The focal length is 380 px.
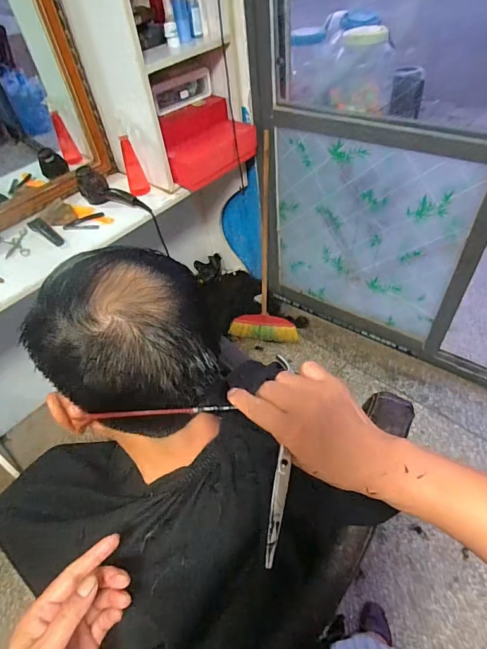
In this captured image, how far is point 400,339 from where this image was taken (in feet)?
5.488

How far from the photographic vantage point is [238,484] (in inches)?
16.32

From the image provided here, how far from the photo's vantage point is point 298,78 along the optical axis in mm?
1726

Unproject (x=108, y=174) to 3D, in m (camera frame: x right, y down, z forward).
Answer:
(-0.511, -0.566, 1.457)

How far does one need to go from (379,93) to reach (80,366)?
66.19 inches

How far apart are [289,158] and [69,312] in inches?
50.90

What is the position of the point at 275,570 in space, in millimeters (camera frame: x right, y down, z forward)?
(35, 270, 423)

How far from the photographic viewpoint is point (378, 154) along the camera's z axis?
1.212 metres

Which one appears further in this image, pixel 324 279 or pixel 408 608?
pixel 324 279

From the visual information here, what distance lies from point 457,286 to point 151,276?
51.48 inches

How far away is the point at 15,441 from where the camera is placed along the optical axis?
1.603 m

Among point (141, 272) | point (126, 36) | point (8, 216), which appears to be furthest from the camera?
point (8, 216)

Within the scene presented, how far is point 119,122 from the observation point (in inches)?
49.30

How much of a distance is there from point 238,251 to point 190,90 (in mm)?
744

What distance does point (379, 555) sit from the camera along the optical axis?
1186 mm

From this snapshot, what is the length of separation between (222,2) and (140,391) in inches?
51.87

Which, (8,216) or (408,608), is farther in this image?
(8,216)

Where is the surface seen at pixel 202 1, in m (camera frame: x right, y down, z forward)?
(-0.126, -0.997, 1.188)

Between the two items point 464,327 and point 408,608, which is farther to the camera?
point 464,327

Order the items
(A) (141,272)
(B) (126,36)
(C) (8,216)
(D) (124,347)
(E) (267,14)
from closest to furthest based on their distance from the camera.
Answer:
(D) (124,347) < (A) (141,272) < (B) (126,36) < (E) (267,14) < (C) (8,216)

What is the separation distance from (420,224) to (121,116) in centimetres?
103.6

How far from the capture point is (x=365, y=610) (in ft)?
3.570

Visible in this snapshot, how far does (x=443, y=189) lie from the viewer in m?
1.157
